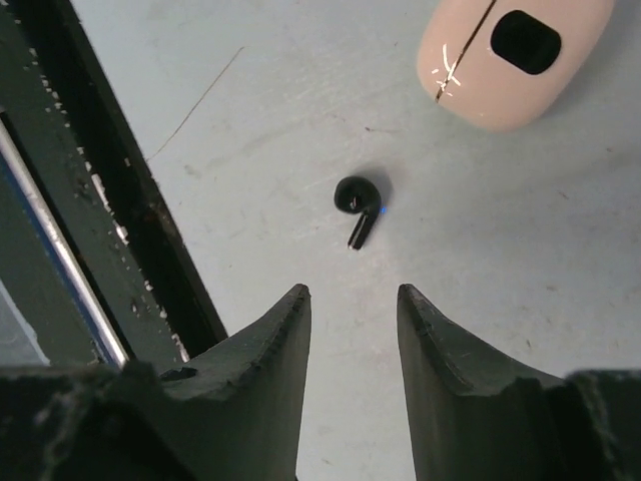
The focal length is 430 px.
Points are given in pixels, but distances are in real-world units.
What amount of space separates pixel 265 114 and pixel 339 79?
0.035 metres

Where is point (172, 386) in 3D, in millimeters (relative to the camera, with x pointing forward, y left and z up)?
(69, 23, -23)

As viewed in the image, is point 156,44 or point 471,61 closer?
point 471,61

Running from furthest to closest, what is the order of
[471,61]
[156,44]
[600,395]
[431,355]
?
[156,44], [471,61], [431,355], [600,395]

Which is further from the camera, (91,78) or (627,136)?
(91,78)

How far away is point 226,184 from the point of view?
199 mm

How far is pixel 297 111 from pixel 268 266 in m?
0.073

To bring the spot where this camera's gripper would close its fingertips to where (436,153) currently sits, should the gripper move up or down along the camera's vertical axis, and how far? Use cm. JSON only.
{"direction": "up", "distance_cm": 5.0}

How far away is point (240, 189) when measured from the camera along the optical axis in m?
0.197

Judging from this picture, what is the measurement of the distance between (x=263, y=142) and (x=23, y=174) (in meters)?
0.154

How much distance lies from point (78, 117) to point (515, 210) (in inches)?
8.23

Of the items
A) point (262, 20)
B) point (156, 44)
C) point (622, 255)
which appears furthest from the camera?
point (156, 44)

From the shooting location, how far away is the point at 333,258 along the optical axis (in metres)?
0.189

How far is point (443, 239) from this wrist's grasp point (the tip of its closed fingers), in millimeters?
45

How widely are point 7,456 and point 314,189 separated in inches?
6.09

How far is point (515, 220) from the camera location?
0.498 feet

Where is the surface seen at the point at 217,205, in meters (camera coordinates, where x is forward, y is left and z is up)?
(0.205, 0.047, 0.016)

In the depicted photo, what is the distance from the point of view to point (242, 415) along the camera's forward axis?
6.4cm

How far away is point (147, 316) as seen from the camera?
25.0cm

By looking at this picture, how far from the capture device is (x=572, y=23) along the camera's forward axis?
4.23 inches

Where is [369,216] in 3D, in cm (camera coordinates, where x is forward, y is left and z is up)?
(17.2, -2.0, 0.9)

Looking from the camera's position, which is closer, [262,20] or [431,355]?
[431,355]

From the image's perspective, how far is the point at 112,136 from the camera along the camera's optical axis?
222 millimetres

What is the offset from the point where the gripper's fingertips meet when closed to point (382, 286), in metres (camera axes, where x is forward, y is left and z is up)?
(0.035, -0.016, -0.001)

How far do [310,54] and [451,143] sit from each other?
6.2 centimetres

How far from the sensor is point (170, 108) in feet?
0.646

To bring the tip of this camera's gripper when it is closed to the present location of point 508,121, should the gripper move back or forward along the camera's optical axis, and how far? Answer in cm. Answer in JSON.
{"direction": "back", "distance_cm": 2.4}
